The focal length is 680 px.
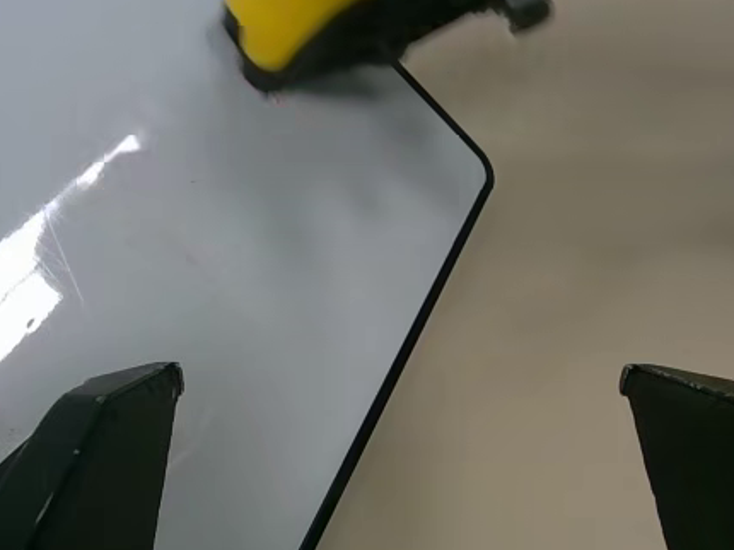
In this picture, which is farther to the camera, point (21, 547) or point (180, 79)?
point (180, 79)

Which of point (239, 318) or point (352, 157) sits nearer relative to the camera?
point (239, 318)

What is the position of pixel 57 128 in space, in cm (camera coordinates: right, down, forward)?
(-8.7, -4.1, 18.9)

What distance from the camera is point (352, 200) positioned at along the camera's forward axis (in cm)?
24.2

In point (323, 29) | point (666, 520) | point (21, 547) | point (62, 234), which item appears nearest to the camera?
point (21, 547)

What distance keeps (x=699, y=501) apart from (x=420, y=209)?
0.620ft

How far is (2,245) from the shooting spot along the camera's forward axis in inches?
6.63

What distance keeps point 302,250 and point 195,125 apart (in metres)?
0.052

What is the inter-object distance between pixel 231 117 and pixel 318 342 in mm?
81

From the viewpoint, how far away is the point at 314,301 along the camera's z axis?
0.216 metres

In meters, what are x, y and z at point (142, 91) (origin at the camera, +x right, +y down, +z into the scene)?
(-0.070, -0.057, 0.211)

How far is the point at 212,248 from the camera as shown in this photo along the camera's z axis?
0.667ft

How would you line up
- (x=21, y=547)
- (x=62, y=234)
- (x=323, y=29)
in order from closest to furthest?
(x=21, y=547) → (x=62, y=234) → (x=323, y=29)

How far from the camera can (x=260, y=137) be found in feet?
0.756

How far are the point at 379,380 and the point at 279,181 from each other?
0.242 ft

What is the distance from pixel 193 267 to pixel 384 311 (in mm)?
68

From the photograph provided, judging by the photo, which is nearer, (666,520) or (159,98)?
(666,520)

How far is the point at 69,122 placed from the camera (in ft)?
0.631

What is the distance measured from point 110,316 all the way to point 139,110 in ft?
0.225

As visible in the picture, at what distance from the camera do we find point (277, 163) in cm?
23.0

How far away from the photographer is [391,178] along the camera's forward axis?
0.848ft

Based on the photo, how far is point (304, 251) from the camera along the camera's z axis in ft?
0.727

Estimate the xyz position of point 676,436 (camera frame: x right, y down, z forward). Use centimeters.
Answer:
(4.1, 2.1, 8.8)
